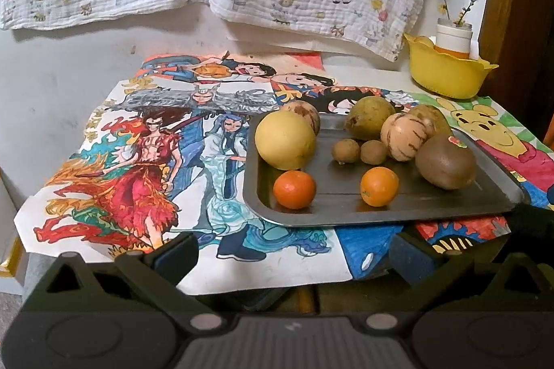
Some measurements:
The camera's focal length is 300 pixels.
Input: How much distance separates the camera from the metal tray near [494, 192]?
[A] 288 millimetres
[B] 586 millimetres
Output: [A]
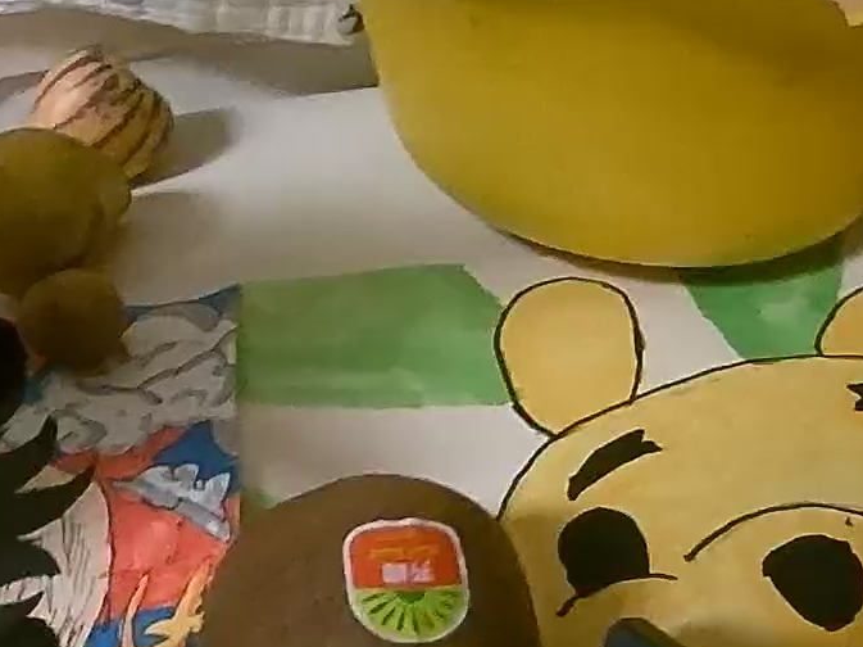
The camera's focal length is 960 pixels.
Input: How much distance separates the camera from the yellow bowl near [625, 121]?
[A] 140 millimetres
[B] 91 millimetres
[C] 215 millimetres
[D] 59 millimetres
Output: [C]
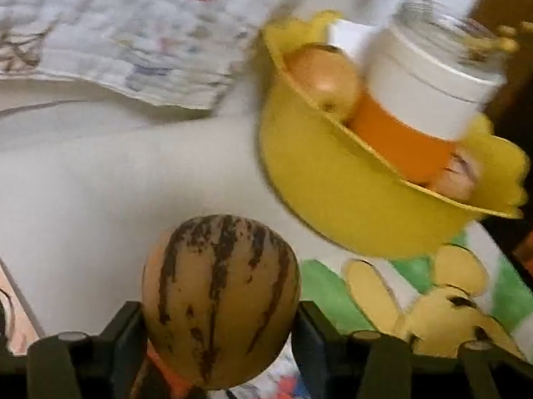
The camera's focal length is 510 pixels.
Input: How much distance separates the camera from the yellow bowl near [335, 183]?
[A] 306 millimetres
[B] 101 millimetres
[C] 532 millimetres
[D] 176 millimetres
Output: [A]
